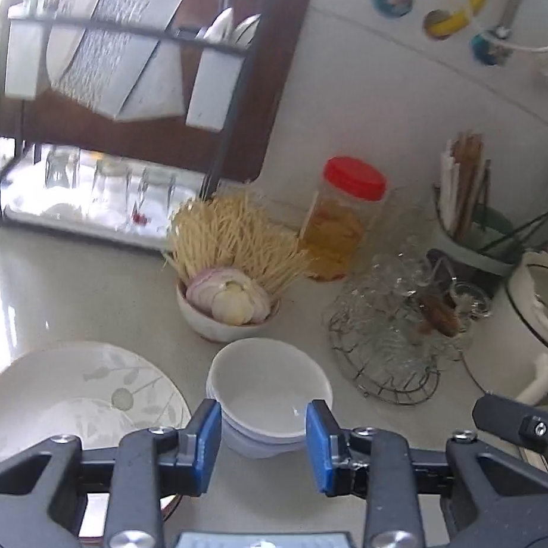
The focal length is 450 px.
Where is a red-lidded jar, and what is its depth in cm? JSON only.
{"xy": [349, 195], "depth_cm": 58.3}
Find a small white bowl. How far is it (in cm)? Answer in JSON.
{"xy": [211, 329], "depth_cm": 45.6}
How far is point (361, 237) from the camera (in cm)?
64.1
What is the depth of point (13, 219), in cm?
52.9
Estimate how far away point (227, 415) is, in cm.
38.3
